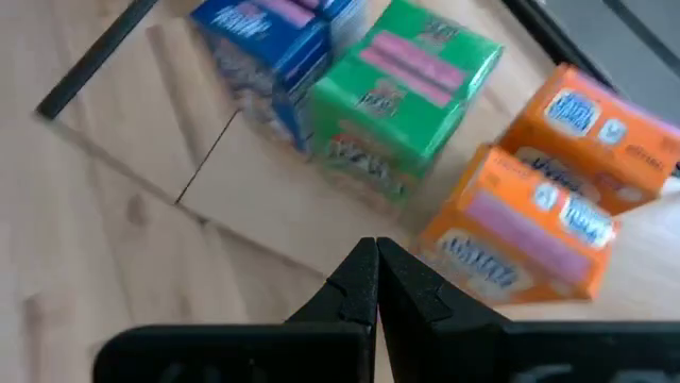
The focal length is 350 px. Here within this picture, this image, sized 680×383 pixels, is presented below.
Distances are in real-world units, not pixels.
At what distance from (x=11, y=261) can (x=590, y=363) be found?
0.439m

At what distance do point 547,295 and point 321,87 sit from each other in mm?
151

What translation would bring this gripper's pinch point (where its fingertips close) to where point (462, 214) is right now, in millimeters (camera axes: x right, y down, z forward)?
(43, -9, 50)

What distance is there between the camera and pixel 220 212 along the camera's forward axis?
287mm

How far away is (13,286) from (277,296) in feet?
0.785

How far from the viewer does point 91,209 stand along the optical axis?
333 mm

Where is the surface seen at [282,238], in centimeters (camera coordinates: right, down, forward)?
(-5.3, 3.7, 27.9)

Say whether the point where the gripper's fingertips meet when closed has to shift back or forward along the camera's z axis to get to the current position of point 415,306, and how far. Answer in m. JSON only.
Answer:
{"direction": "back", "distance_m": 0.044}

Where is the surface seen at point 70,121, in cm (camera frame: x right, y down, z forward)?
(-29.6, -7.6, 36.6)

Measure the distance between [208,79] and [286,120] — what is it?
195 mm

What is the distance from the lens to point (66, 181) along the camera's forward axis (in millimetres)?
343

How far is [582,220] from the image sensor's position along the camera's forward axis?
15.0cm

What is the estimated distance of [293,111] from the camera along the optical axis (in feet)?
0.735

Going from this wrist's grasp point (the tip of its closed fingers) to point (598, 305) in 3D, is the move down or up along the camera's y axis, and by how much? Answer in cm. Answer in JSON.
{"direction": "down", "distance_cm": 6.7}

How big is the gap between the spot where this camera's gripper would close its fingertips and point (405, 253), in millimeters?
18

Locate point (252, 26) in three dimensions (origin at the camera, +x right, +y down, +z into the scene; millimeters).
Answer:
(-54, -94, 194)

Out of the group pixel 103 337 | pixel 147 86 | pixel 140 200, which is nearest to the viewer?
pixel 103 337

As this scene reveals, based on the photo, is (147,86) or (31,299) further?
(147,86)

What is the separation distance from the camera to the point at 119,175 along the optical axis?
1.133 ft

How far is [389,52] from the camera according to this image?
189mm

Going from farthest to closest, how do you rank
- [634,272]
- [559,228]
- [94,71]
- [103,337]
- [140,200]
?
[140,200] > [103,337] > [634,272] > [94,71] > [559,228]

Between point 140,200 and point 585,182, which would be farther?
point 140,200

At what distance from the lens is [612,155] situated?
6.49 inches

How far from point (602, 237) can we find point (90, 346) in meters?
0.377

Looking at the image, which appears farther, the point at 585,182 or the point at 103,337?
the point at 103,337

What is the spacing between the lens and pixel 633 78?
0.386 metres
